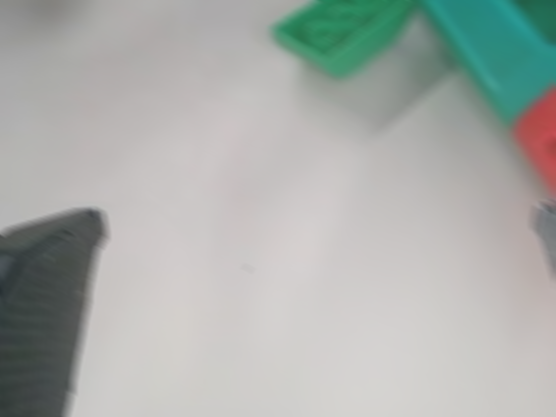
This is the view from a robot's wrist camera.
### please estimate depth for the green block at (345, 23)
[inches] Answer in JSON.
{"result_in": 10.3}

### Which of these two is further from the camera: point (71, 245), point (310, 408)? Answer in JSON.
{"result": "point (310, 408)"}

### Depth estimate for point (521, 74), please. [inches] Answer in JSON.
{"result_in": 8.4}

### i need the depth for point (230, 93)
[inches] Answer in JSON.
{"result_in": 10.5}

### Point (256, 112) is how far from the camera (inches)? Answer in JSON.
{"result_in": 10.2}

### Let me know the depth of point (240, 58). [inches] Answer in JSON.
{"result_in": 11.0}

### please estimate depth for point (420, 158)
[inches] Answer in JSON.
{"result_in": 9.4}

